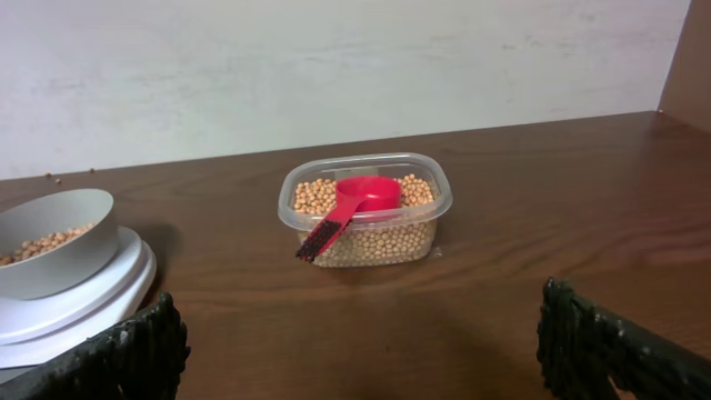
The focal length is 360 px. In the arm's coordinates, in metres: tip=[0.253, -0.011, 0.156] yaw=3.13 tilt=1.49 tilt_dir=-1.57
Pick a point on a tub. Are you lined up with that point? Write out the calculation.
Tub: pixel (428, 227)
Where the gripper would land if it went straight down: below the image
Gap right in the image ≈ 0.057 m
Gap up in the image ≈ 0.205 m
Image right, in the arm's axes = (cos(yaw), sin(yaw)) = (cos(3.13), sin(3.13)) = (-1.000, 0.012)
Image up, in the arm's axes = (-sin(yaw), cos(yaw)) = (-0.012, -1.000)
Move = gap right × image right + gap up × image up = 0.057 × (-1.000, 0.012) + 0.205 × (-0.012, -1.000) = (-0.059, -0.204) m
Target = tip + move = (0.253, -0.011) + (-0.059, -0.204) = (0.194, -0.215) m
Length of the move = √((-0.059)² + (-0.204)²) = 0.212 m
Lined up (within 0.02 m)? 0.212 ≥ 0.02, so no
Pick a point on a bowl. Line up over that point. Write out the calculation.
Bowl: pixel (56, 270)
Where the gripper would land if it went straight down: below the image
Gap right in the image ≈ -0.248 m
Gap up in the image ≈ 0.152 m
Image right, in the arm's axes = (cos(yaw), sin(yaw)) = (cos(3.13), sin(3.13)) = (-1.000, 0.012)
Image up, in the arm's axes = (-sin(yaw), cos(yaw)) = (-0.012, -1.000)
Move = gap right × image right + gap up × image up = -0.248 × (-1.000, 0.012) + 0.152 × (-0.012, -1.000) = (0.246, -0.155) m
Target = tip + move = (0.253, -0.011) + (0.246, -0.155) = (0.499, -0.166) m
Length of the move = √(0.246² + (-0.155)²) = 0.291 m
Lined up before moving (within 0.02 m)? 0.291 ≥ 0.02, so no
